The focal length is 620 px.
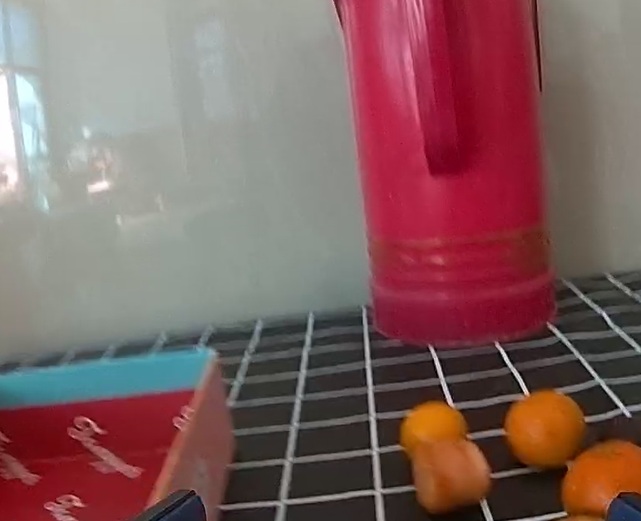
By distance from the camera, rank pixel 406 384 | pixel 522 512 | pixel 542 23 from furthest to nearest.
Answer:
pixel 542 23 → pixel 406 384 → pixel 522 512

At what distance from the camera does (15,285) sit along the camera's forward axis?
583mm

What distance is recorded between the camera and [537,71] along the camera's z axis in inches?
16.74

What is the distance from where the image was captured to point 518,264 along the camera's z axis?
42.3cm

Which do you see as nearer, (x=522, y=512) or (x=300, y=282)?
(x=522, y=512)

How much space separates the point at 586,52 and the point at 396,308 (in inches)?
12.17

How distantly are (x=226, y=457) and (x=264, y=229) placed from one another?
0.955ft

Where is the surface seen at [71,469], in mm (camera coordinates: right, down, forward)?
(-146, 114, 323)

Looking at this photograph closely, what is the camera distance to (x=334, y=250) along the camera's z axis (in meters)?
0.567

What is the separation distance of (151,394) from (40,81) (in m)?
0.380

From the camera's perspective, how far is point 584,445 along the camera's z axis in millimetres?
264

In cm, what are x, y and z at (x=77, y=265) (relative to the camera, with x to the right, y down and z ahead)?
(-23.8, 0.0, 57.7)

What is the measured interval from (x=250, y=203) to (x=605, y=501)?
426 mm

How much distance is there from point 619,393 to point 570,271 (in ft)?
0.853

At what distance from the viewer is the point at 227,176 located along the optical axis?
55.9cm

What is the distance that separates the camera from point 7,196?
568 mm

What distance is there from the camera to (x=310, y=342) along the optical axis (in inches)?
18.95

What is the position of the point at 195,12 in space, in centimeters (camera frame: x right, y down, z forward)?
(-11.9, -22.9, 53.2)

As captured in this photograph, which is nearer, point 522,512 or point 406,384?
point 522,512

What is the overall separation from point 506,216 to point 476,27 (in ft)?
0.436

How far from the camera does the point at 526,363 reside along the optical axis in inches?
14.97

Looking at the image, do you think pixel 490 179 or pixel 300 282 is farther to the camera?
pixel 300 282

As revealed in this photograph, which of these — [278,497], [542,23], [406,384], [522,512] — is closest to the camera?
[522,512]
